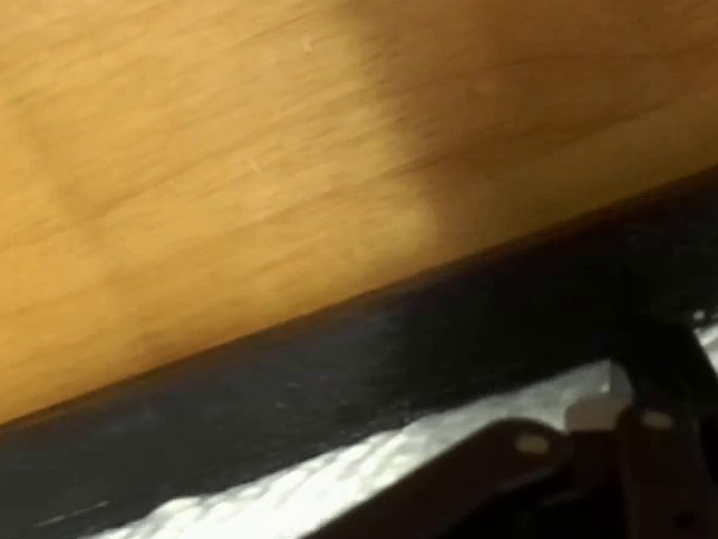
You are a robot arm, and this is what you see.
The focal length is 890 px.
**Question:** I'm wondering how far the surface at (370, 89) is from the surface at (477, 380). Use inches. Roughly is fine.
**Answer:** 3in

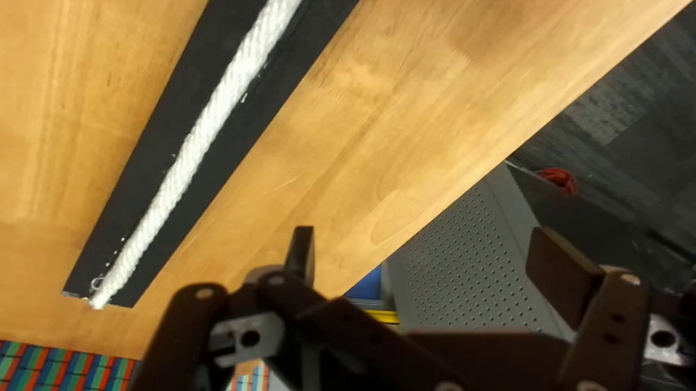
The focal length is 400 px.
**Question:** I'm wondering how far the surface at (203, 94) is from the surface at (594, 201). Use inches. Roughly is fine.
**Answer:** 66in

